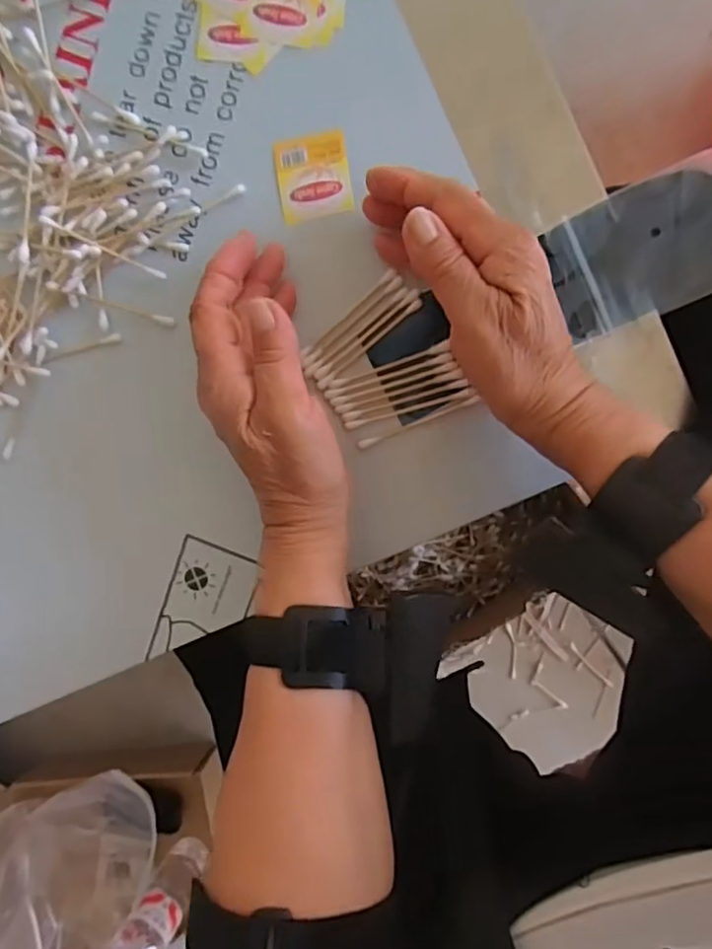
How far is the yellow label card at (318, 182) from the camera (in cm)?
34.1
